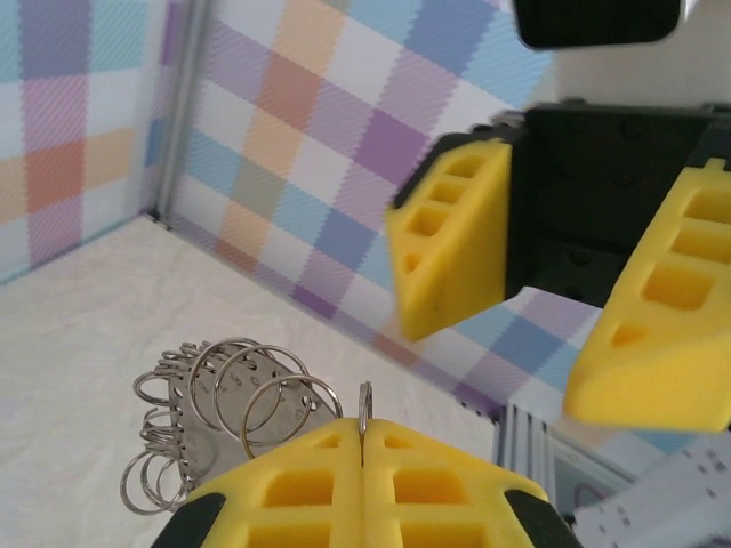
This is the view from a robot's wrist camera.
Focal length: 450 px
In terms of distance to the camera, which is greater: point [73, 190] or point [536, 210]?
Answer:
point [73, 190]
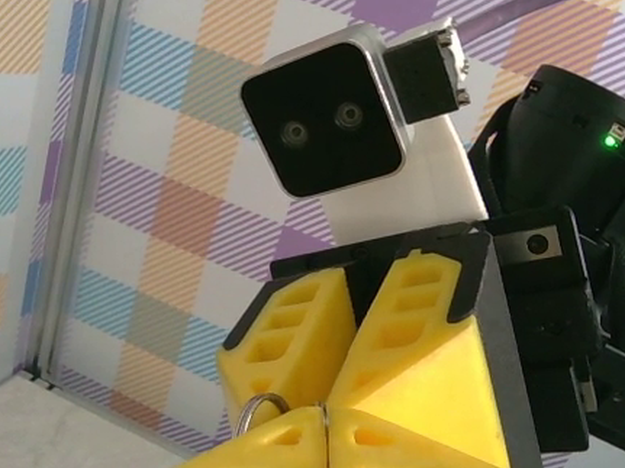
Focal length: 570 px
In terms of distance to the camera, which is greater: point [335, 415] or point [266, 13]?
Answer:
point [266, 13]
